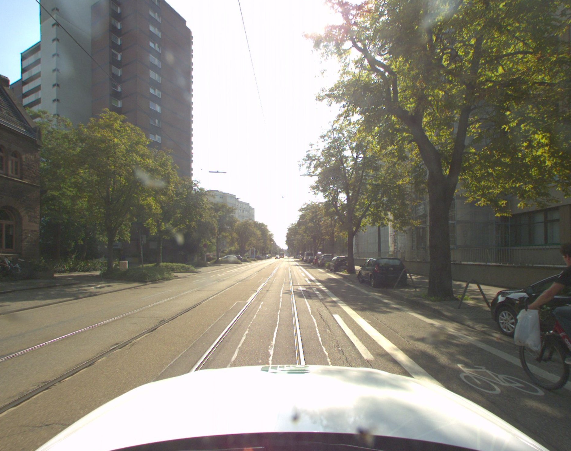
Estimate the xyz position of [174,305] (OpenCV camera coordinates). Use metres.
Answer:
(-3.55, 2.54, 9.22)

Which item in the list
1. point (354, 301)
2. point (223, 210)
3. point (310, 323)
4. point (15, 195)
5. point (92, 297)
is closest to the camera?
point (310, 323)

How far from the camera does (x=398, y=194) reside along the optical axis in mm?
23765

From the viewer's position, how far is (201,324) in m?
6.30

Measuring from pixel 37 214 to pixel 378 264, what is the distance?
19744mm

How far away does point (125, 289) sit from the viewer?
14.6 metres

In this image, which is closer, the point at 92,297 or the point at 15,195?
the point at 92,297

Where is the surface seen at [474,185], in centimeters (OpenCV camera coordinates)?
(806, -163, 1297)

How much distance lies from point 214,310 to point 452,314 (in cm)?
635

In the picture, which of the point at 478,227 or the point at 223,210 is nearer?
the point at 478,227

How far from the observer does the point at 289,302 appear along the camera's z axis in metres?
9.38

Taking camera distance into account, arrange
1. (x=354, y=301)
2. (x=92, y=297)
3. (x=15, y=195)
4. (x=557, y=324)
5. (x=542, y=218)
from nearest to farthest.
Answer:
(x=557, y=324) → (x=354, y=301) → (x=92, y=297) → (x=15, y=195) → (x=542, y=218)

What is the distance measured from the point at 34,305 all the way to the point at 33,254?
32.1ft

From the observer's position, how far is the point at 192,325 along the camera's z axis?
632cm

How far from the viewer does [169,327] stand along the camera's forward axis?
610 cm

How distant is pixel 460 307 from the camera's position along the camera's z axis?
835 centimetres

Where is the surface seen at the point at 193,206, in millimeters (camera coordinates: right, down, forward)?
(-8104, -1593, 25953)

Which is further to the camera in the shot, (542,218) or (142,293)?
(542,218)

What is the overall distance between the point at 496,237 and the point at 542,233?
8.97ft

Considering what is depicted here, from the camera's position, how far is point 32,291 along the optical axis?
11995 mm

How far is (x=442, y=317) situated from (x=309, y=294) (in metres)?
5.01

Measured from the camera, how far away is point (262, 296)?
10995mm

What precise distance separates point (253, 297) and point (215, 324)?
13.8 ft
